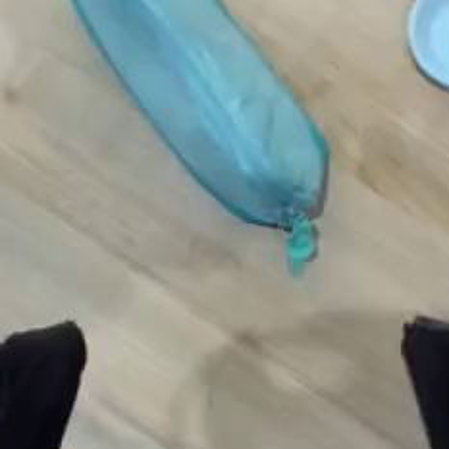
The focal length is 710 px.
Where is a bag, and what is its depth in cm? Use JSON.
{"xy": [228, 118], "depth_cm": 39.2}
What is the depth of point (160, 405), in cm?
48.4
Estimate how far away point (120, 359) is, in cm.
48.6
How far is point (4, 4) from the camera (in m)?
0.49
